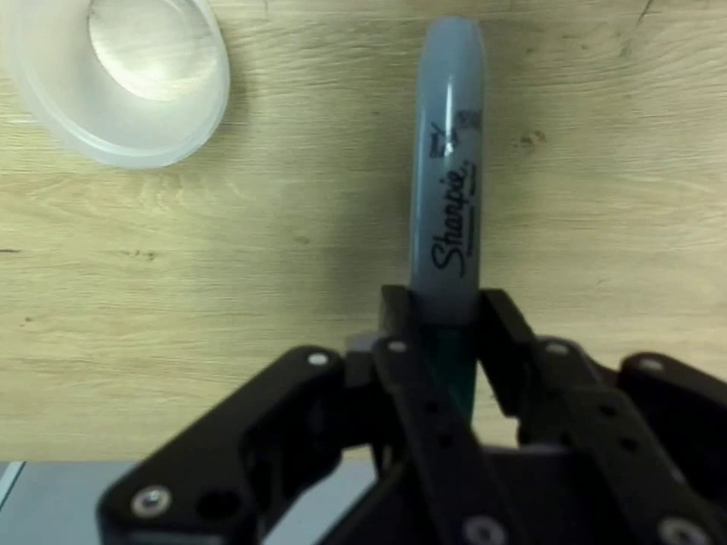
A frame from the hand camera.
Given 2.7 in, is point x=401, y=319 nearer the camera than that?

Nope

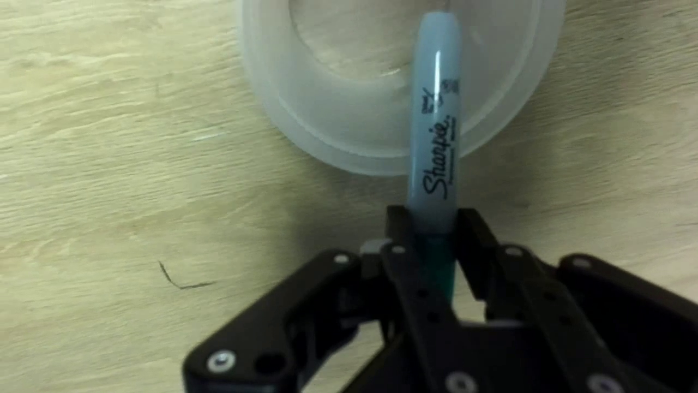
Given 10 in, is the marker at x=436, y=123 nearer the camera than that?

Yep

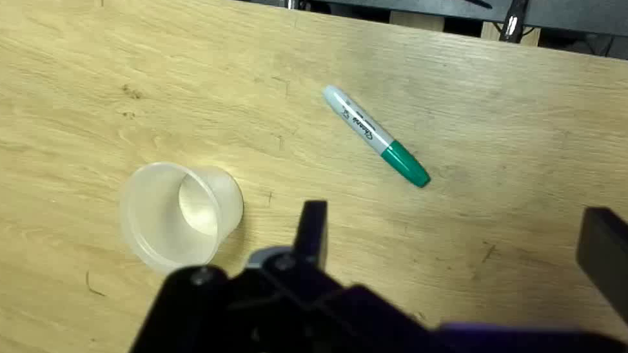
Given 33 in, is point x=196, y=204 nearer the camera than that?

Yep

